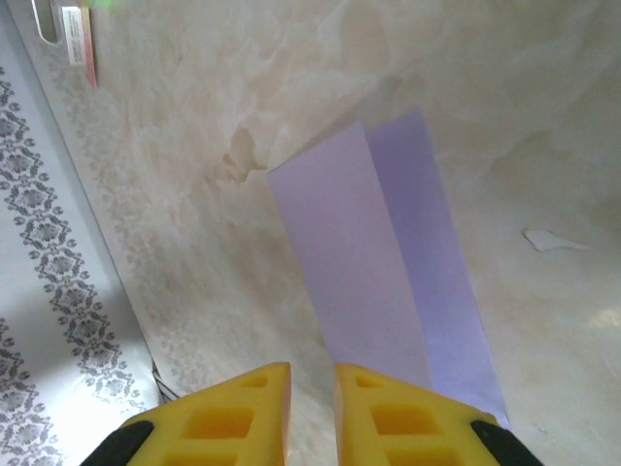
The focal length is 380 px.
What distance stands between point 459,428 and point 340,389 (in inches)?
0.97

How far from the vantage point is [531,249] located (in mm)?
113

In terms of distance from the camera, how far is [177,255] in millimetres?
369

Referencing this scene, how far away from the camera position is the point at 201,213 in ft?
0.948

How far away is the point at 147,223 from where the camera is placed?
41.0 cm

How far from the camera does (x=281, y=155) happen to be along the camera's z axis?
0.621 ft

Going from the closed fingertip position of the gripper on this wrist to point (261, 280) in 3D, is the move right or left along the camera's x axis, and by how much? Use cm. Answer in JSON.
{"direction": "left", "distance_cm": 3.3}

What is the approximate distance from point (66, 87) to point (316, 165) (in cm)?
46.9

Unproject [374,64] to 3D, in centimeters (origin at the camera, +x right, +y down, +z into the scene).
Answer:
(2.2, -6.0, 13.2)

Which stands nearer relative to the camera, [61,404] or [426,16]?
[426,16]

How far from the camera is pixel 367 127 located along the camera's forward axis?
0.144 metres

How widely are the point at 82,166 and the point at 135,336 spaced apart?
31.6 centimetres

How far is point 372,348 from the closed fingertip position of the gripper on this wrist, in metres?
0.100

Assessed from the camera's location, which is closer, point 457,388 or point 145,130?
point 457,388

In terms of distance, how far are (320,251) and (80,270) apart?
0.615m

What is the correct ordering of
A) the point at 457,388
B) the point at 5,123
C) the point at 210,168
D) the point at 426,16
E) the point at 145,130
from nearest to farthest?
1. the point at 426,16
2. the point at 457,388
3. the point at 210,168
4. the point at 145,130
5. the point at 5,123

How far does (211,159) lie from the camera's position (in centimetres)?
24.7

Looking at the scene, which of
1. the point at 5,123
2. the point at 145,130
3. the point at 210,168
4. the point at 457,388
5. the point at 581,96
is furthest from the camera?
the point at 5,123

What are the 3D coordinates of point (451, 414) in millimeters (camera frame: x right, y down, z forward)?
(24, 31, 66)

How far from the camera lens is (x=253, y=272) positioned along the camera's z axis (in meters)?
0.256

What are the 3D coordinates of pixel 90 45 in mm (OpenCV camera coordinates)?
(-199, -173, 341)

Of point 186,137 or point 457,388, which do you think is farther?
point 186,137

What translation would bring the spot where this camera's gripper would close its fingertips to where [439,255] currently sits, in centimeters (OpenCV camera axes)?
(4.6, -2.9, 4.6)

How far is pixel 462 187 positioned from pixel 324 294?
0.332ft

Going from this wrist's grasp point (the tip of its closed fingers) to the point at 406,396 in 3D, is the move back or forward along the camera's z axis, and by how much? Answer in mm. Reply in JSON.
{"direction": "back", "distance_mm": 21}

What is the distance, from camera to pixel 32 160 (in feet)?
2.047

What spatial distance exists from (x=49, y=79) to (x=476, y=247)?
64.7 cm
